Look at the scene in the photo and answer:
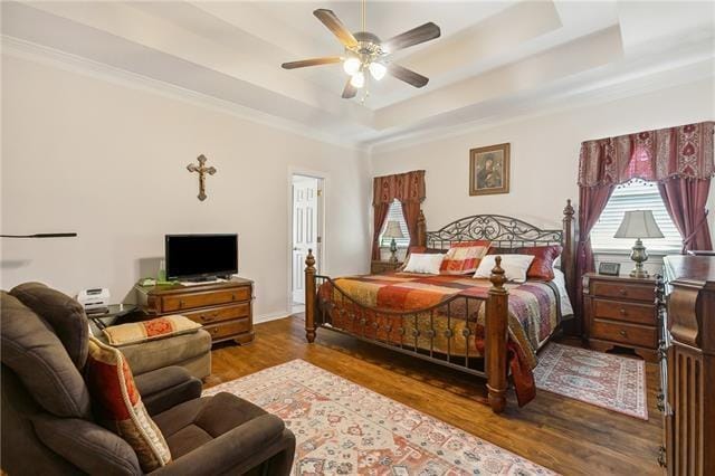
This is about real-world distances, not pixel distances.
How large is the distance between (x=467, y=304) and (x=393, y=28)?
9.32ft

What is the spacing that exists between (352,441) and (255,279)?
9.91 ft

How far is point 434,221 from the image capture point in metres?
5.43

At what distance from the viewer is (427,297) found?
290 cm

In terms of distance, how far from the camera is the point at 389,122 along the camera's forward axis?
5.16m

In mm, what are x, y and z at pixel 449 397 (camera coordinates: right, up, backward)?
(707, -1221, -2555)

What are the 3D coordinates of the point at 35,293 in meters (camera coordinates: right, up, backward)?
(-1.04, -0.18, -1.08)

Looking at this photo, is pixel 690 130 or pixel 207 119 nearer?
pixel 690 130

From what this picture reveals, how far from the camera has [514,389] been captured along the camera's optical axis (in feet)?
8.25

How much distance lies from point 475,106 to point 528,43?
3.27 feet

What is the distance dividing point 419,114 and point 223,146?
8.87ft

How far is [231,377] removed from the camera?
9.56 feet

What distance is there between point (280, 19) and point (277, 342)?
3.38 metres

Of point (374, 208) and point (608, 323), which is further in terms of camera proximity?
point (374, 208)

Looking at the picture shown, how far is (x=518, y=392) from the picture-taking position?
230cm

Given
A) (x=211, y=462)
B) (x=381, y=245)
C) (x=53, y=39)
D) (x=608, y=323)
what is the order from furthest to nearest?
(x=381, y=245)
(x=608, y=323)
(x=53, y=39)
(x=211, y=462)

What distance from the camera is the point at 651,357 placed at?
3162 mm

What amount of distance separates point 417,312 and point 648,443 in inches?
63.3

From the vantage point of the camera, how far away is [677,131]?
332cm

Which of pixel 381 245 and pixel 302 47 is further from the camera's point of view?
pixel 381 245

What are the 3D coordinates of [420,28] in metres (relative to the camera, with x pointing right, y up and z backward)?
(0.45, 1.51, -2.39)

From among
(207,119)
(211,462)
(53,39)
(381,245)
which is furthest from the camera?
(381,245)

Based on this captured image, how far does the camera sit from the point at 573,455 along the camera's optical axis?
1.88 m
